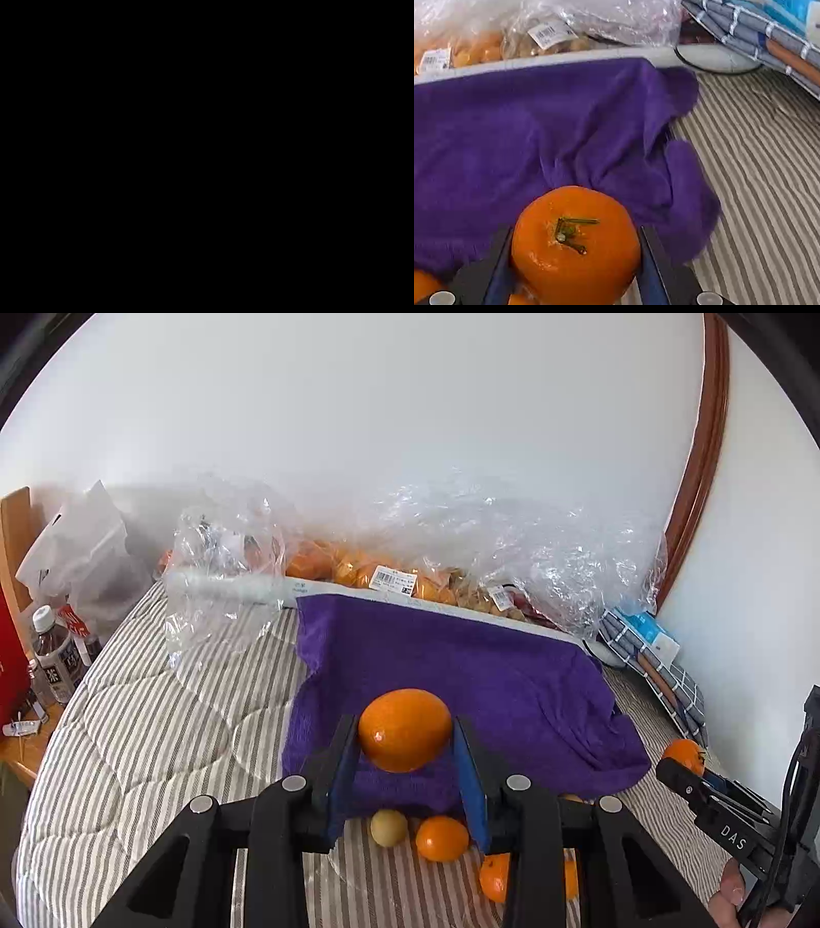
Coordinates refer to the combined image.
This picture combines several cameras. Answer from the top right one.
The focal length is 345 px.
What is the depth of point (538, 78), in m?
0.339
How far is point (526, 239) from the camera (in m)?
0.101
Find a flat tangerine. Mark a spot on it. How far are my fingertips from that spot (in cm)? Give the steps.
Where the fingertips would meet: pixel (578, 241), depth ~ 12.9 cm
Flat tangerine: pixel (576, 256), depth ~ 9.6 cm
Forward = object depth - fingertip depth = 9.6 - 12.9 = -3.3 cm
Right of the fingertips ~ -0.1 cm
Down from the fingertips ~ -0.5 cm
Distance = sqrt(forward**2 + right**2 + down**2) = sqrt((-3.3)**2 + (-0.1)**2 + (-0.5)**2) = 3.3 cm
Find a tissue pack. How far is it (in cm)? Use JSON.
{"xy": [815, 13], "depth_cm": 29.2}
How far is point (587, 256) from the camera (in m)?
0.096
